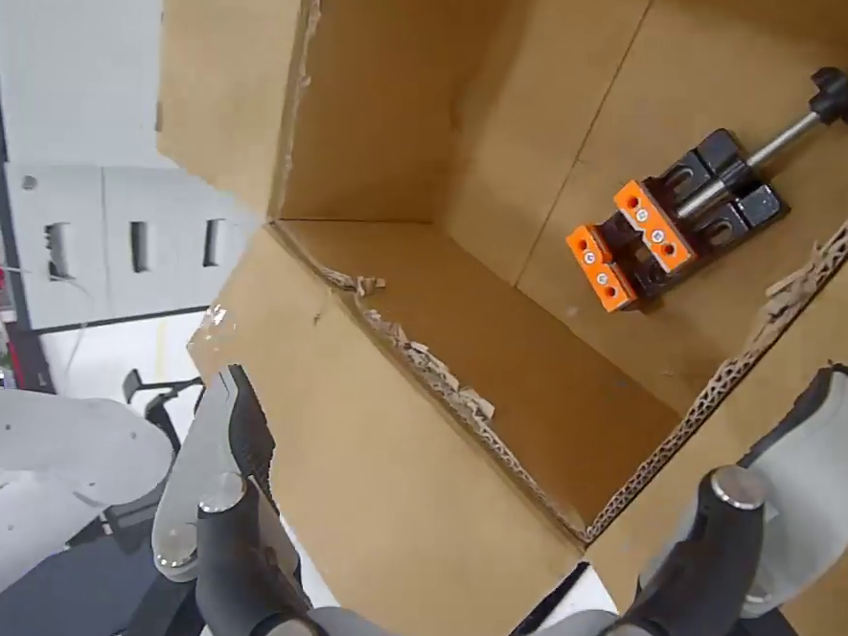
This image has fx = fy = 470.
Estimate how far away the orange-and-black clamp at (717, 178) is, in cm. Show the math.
True size ≈ 6.1 cm
Opposite edges: (696, 146), (753, 233)
Size in pixels = √((753 - 696)² + (233 - 146)²) = 104 px
Distance = focal length · true size / size in pixels = 470 · 6.1 / 104 = 27.6 cm
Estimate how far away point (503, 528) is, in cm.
21.2
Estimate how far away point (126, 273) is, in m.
0.829
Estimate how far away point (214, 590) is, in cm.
6.8
